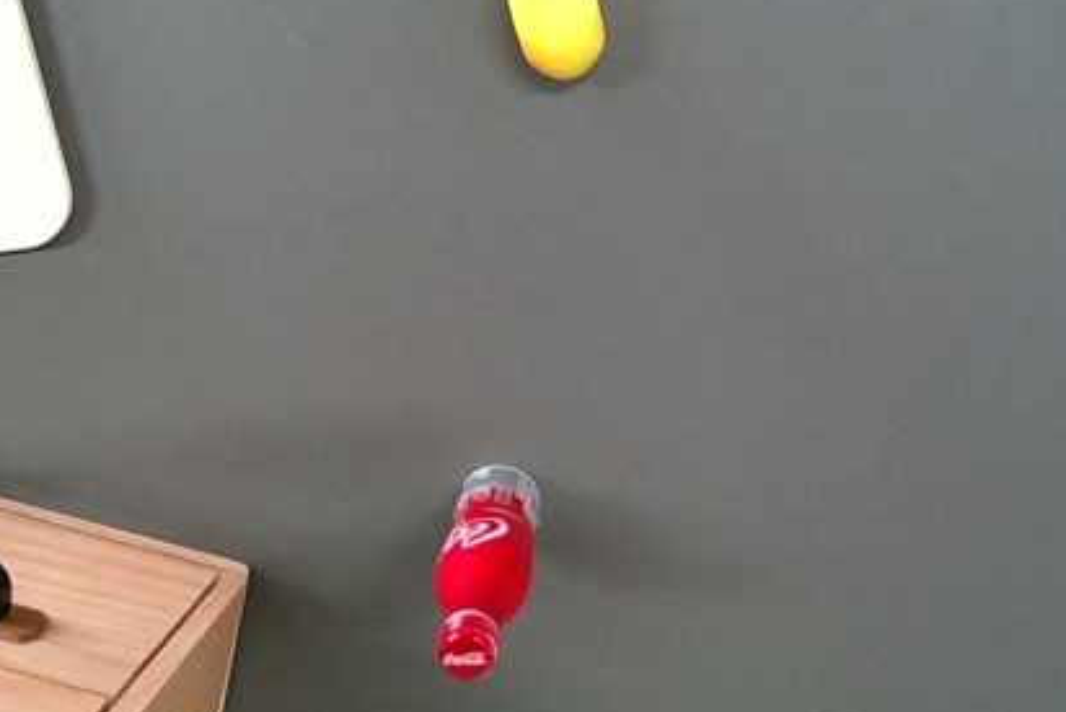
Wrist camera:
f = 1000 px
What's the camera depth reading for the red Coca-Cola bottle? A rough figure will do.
Roughly 53 cm from the viewpoint.
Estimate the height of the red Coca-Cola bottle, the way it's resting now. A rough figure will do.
Its top is 17 cm up.
